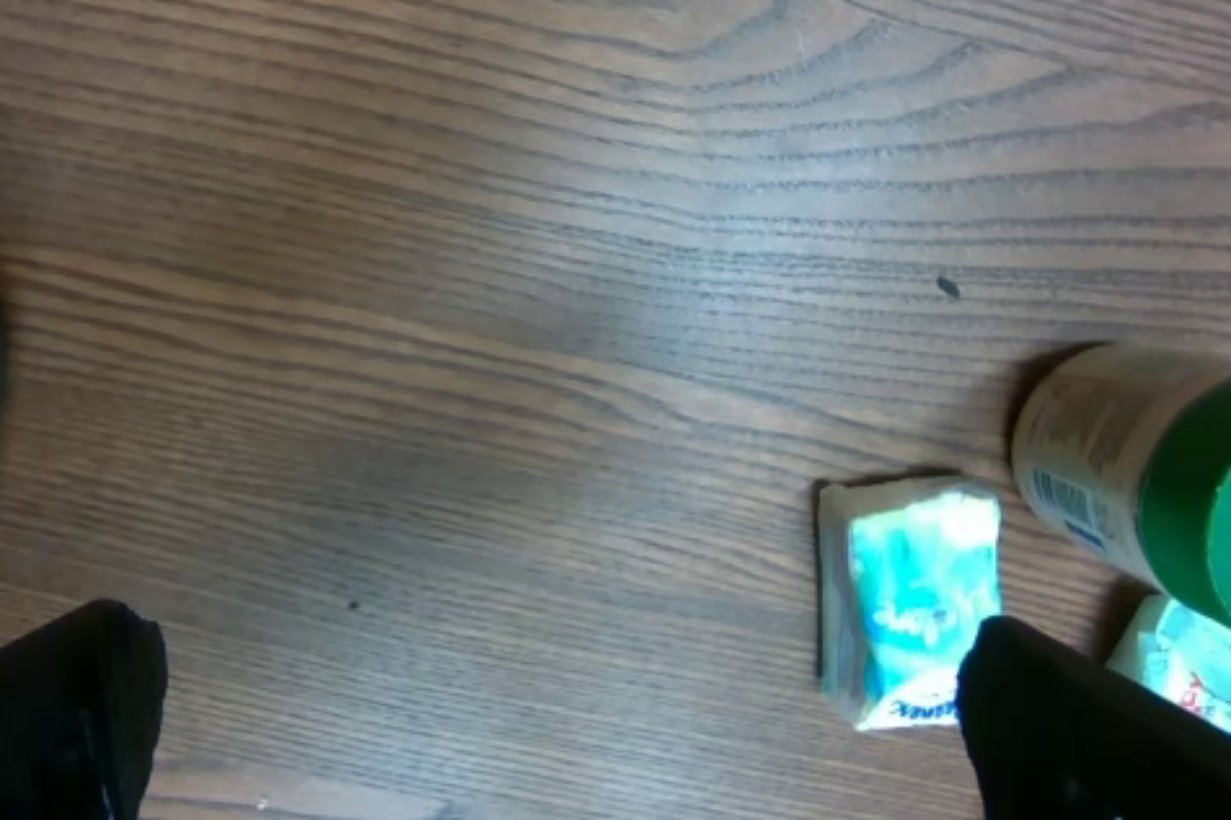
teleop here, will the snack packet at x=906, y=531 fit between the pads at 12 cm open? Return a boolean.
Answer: true
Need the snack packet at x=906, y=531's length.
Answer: Physically, the snack packet at x=906, y=531 is about 7.5 cm in length.
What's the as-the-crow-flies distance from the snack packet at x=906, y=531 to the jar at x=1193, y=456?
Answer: The segment joining the snack packet at x=906, y=531 and the jar at x=1193, y=456 has a length of 7.5 cm.
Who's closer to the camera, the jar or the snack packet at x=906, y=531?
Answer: Looking at the jar and the snack packet at x=906, y=531, the camera sits closer to the jar.
